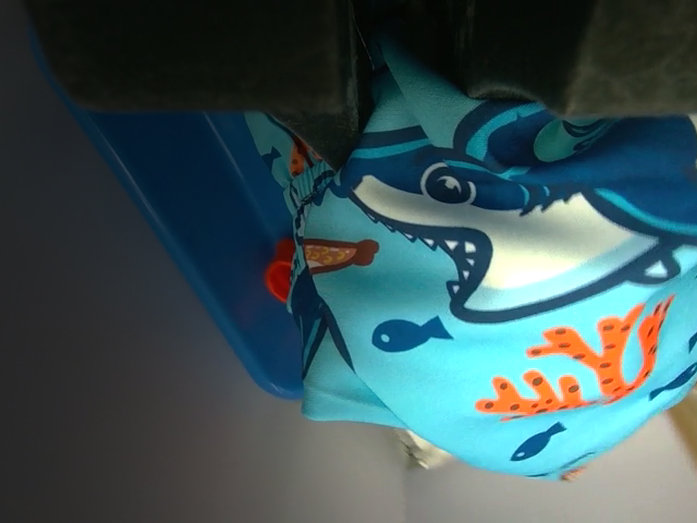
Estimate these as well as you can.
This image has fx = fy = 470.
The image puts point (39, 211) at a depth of 14.1 inches.
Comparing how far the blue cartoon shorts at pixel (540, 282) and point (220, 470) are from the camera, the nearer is the blue cartoon shorts at pixel (540, 282).
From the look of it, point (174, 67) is 1.3 inches from the camera.
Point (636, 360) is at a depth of 3.6 inches.
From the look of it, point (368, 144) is 3.4 inches from the camera.
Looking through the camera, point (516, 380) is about 3.5 inches away.
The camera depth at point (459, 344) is 3.4 inches.
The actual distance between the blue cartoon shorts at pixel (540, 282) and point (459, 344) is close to 0.8 inches.
